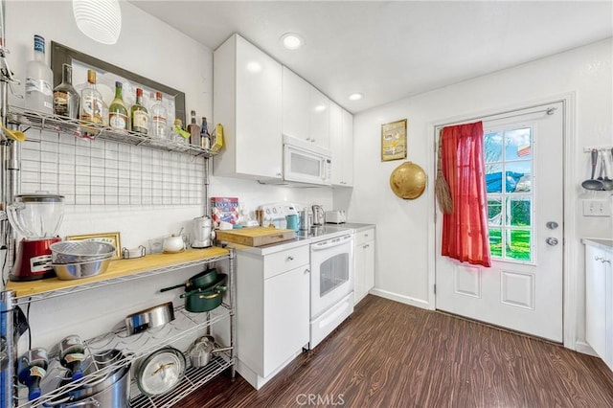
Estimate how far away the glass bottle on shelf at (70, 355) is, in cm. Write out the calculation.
Endpoints: (72, 335), (72, 380)
Physical span: about 21.7 cm
Apparent span = 380 - 335 = 45 px
Focal length: about 220 px
Distance from the camera = focal length * physical span / apparent span = 220 * 21.7 / 45 = 106.1 cm
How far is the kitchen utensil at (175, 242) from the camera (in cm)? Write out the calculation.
Endpoints: (162, 245), (185, 245)
Physical span: about 14.8 cm
Apparent span = 185 - 162 = 23 px
Distance from the camera = focal length * physical span / apparent span = 220 * 14.8 / 23 = 141.6 cm
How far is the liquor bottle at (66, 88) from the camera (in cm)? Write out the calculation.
Endpoints: (65, 63), (65, 116)
Physical span: about 25.7 cm
Apparent span = 116 - 63 = 53 px
Distance from the camera = focal length * physical span / apparent span = 220 * 25.7 / 53 = 106.7 cm
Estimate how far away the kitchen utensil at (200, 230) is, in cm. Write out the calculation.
Endpoints: (202, 216), (202, 248)
Physical span: about 22.3 cm
Apparent span = 248 - 216 = 32 px
Distance from the camera = focal length * physical span / apparent span = 220 * 22.3 / 32 = 153.3 cm
